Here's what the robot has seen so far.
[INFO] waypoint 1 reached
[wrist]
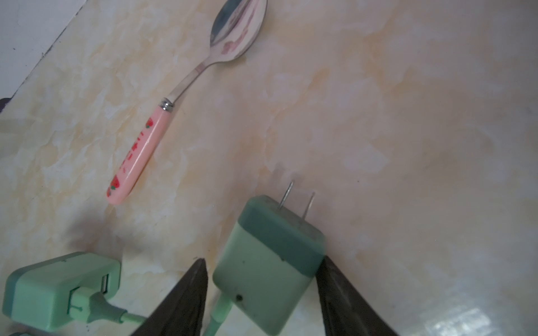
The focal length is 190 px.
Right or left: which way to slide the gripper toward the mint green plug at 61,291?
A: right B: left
B

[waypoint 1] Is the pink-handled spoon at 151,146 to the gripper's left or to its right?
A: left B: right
A

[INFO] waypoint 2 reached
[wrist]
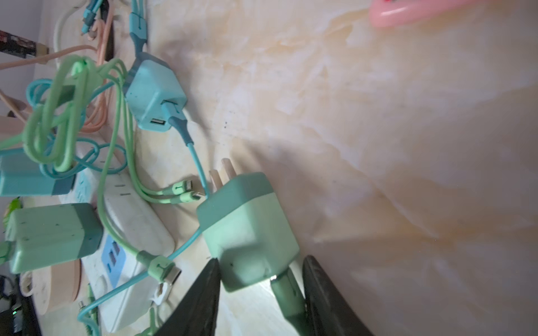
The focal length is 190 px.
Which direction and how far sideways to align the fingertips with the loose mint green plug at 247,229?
0.007 m left.

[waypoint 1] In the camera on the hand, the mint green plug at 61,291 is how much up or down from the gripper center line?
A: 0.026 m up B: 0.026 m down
B

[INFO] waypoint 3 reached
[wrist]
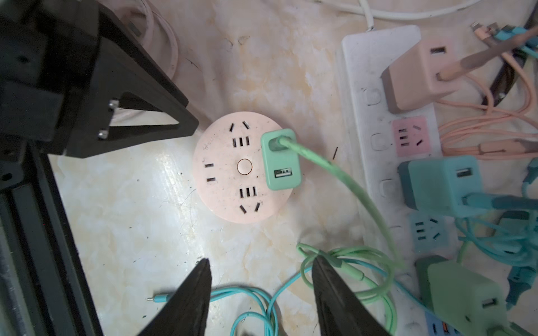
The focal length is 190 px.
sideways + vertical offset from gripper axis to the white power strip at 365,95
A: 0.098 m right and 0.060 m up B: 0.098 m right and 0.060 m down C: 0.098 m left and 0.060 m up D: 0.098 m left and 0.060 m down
A

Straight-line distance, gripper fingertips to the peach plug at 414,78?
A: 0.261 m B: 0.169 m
B

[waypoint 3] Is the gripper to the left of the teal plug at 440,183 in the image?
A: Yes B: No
A

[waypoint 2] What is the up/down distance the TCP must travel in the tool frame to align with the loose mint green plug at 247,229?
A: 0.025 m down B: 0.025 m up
B

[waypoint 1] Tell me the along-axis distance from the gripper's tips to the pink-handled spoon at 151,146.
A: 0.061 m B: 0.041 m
A

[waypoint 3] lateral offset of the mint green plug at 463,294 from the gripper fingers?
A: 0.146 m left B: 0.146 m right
B

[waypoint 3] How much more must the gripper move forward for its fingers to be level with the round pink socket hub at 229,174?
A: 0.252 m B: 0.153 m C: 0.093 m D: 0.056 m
C

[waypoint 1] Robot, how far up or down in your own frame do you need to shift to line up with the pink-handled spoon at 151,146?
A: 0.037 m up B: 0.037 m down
A

